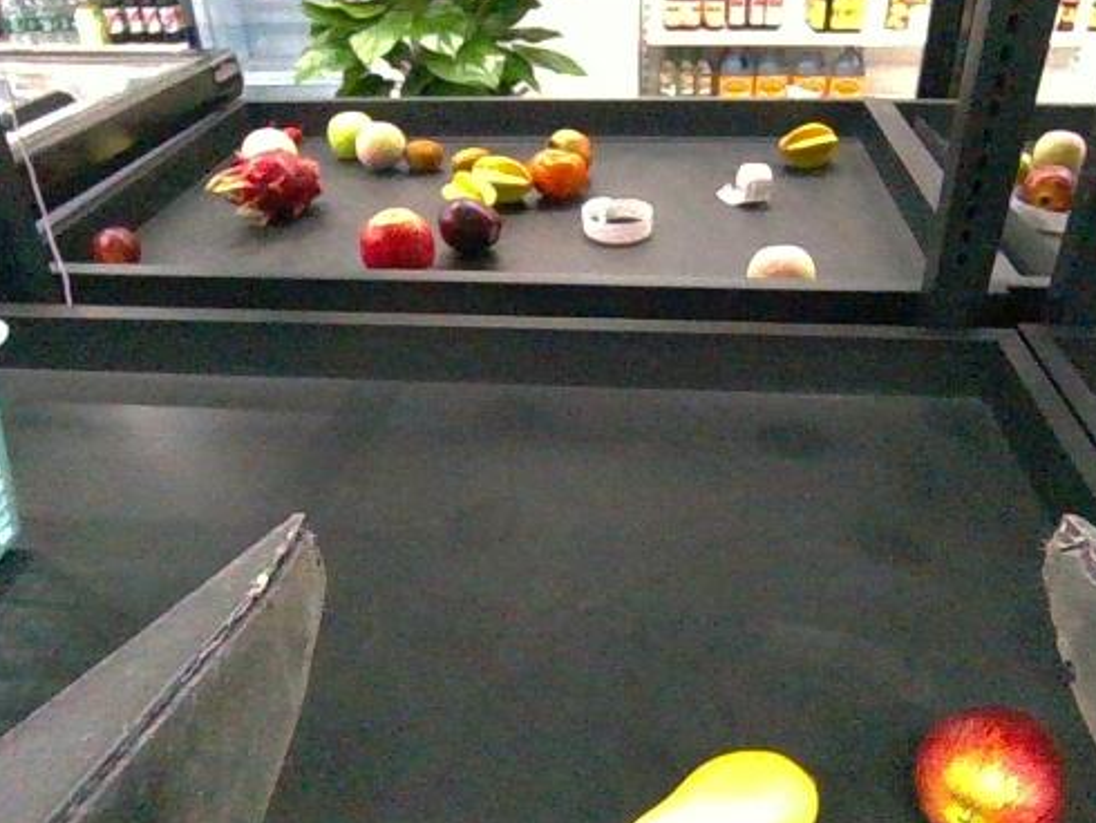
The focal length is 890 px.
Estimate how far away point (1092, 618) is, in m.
0.091
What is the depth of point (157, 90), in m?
1.390
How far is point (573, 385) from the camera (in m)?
0.918
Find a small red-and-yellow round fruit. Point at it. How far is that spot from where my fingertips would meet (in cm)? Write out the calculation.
Where the fingertips would meet: at (659, 537), depth ≈ 10.0 cm
Small red-and-yellow round fruit: at (987, 779), depth ≈ 47.8 cm
Forward = object depth - fingertip depth = 47.8 - 10.0 = 37.8 cm
Right of the fingertips ≈ 20.8 cm
Down from the fingertips ≈ 21.7 cm
Total distance = √(forward² + right² + down²) = √(37.8² + 20.8² + 21.7²) = 48.3 cm
